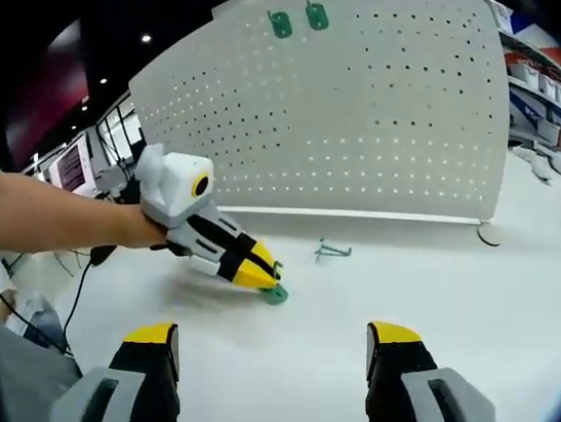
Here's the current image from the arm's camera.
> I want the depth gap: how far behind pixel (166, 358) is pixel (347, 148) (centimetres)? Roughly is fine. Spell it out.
Twenty-three centimetres.
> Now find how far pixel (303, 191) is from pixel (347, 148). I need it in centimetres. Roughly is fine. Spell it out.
Eleven centimetres.
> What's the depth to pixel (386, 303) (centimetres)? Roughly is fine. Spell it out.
Twenty centimetres.
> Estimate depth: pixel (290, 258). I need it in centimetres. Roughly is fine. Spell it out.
Twenty-nine centimetres.
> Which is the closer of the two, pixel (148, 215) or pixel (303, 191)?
Pixel (148, 215).
